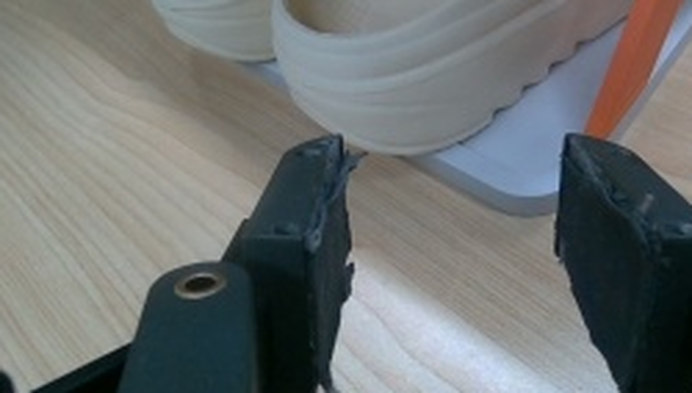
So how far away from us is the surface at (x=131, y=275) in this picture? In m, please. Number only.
0.240
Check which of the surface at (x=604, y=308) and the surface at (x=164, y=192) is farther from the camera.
surface at (x=164, y=192)
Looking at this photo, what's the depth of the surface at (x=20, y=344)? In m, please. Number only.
0.236
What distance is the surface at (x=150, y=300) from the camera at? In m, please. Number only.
0.072
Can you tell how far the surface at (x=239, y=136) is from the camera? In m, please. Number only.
0.266
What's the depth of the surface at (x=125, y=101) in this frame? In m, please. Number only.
0.301
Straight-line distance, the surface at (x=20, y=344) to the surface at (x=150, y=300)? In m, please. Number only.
0.195
